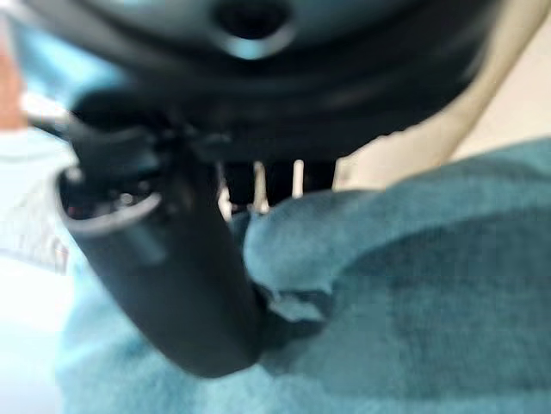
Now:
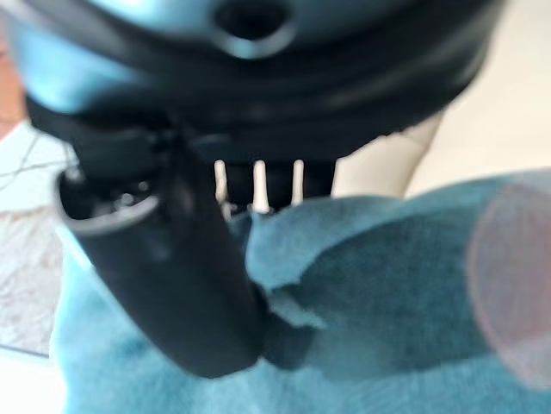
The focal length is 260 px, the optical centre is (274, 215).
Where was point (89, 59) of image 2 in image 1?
on the gripper
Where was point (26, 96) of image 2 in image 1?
on the gripper
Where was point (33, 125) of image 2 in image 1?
on the gripper
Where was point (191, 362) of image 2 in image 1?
on the gripper
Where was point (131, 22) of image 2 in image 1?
on the gripper
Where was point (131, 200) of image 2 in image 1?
on the gripper
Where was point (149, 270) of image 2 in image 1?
on the gripper
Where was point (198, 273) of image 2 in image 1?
on the gripper
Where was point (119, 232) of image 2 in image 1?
on the gripper
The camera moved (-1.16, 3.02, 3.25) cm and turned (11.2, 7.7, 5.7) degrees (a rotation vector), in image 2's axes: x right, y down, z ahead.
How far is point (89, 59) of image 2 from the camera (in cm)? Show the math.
In image 1: it moves with the camera, so can't triangulate
Depth ≈ 4.4 cm
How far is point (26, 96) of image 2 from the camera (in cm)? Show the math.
In image 1: it moves with the camera, so can't triangulate
Depth ≈ 5.2 cm
